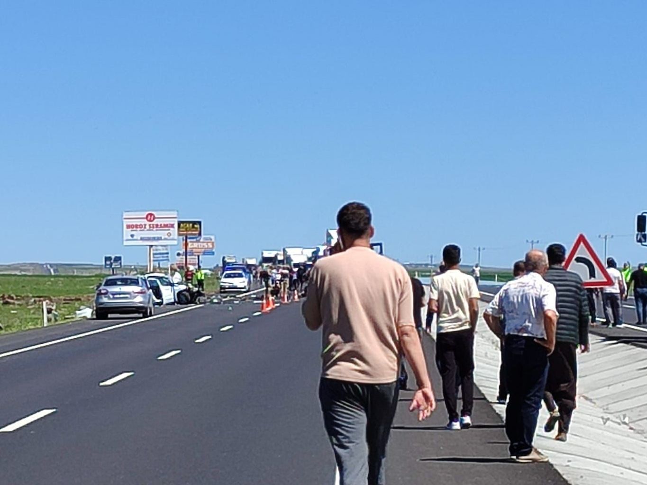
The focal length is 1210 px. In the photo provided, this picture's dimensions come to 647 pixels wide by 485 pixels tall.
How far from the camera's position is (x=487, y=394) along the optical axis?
54.4 ft

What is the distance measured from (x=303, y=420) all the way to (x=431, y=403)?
672cm

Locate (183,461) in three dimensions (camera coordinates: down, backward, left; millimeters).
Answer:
(1973, -10860, 1263)

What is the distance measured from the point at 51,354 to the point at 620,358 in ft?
37.7

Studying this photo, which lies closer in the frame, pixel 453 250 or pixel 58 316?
pixel 453 250

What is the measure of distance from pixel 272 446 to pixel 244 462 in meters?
0.95

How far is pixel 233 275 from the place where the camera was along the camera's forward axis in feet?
257

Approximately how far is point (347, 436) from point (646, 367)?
48.5 ft

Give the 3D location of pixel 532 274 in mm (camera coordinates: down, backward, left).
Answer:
(285, -10734, -1860)

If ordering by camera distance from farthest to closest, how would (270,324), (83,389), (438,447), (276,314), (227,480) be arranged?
(276,314) → (270,324) → (83,389) → (438,447) → (227,480)

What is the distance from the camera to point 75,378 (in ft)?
63.7

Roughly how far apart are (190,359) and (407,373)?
5.54m

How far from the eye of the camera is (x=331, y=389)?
6.93 metres

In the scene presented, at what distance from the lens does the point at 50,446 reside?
11.8 m

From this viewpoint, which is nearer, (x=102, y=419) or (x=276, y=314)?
(x=102, y=419)

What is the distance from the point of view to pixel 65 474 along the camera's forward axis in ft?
33.7

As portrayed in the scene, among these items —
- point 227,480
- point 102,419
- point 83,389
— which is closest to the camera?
point 227,480

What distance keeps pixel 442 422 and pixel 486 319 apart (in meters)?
2.54

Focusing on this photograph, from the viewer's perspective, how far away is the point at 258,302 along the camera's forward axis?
58.2 meters

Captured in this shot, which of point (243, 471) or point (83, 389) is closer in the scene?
point (243, 471)

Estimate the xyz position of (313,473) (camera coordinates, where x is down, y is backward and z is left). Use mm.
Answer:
(1964, -10234, 88)

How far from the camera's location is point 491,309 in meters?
11.2

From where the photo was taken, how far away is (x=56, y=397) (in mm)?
16454
